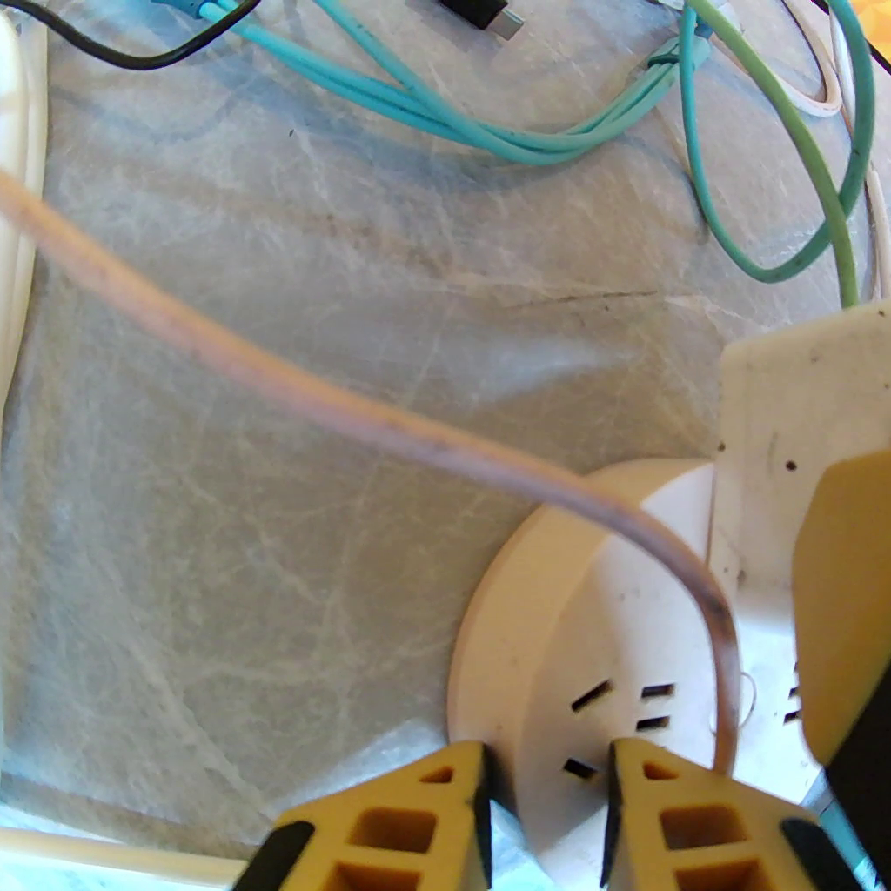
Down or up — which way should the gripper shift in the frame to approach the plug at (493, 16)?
Up.
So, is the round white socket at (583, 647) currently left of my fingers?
No.
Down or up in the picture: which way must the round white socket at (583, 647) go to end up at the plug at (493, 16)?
Up.
